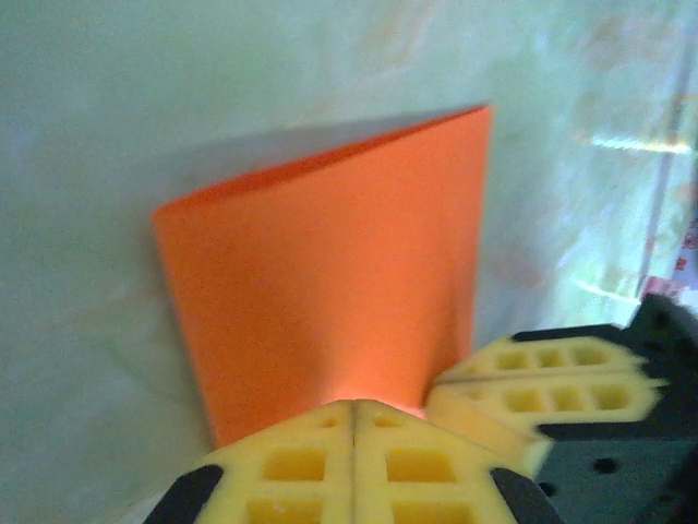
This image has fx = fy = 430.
(1) What depth would a depth sensor at the camera report for point (x=383, y=207)?
[A] 10.1 centimeters [B] 2.7 centimeters [C] 5.2 centimeters [D] 1.4 centimeters
Solution: [A]
(2) Which one is less deep in the scene, point (x=28, y=405) or point (x=397, y=203)?
[A] point (x=28, y=405) [B] point (x=397, y=203)
Solution: [A]
(3) How far from the camera would you say point (x=178, y=432) is?
[A] 7.9 centimeters [B] 5.6 centimeters
Solution: [A]
